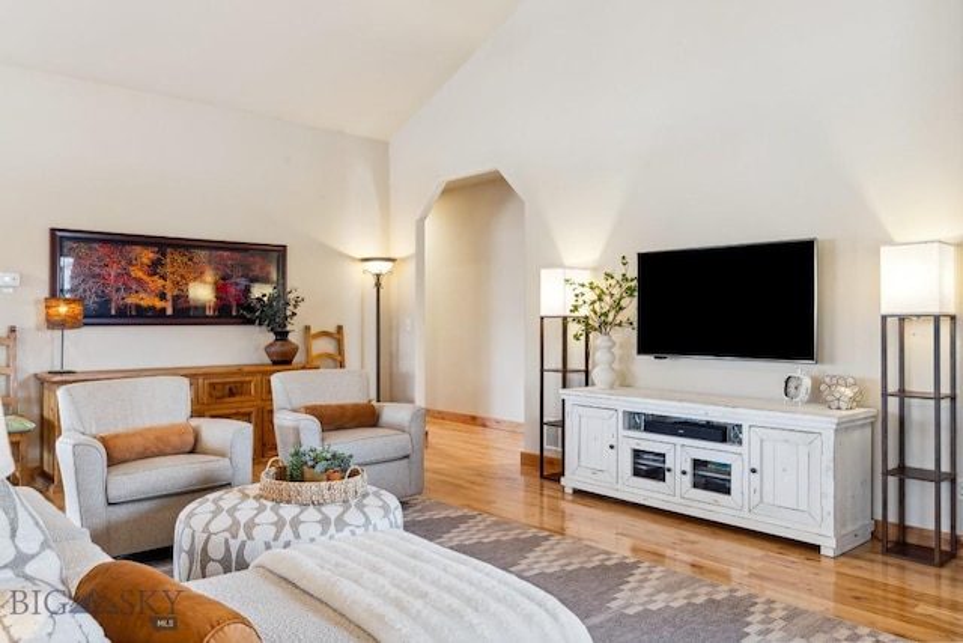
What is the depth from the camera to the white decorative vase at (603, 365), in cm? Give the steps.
Opposite edges: (602, 334), (605, 389)
Real size across the line of sight: about 38.0 cm
Size in the image = sqrt((605 - 602)^2 + (389 - 334)^2) = 55 px
Focal length: about 730 px
Depth = focal length * real size / size in the image = 730 * 38.0 / 55 = 504.4 cm
